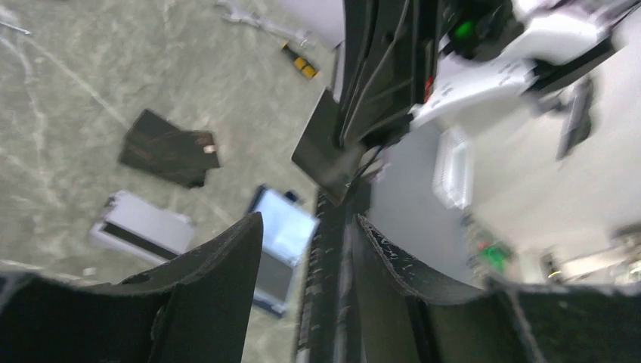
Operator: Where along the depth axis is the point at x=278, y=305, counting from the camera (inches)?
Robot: 16.5 in.
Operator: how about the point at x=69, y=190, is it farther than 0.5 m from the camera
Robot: No.
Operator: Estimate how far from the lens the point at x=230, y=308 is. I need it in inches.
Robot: 3.9 in.
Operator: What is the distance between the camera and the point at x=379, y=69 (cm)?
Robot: 22.8 cm.
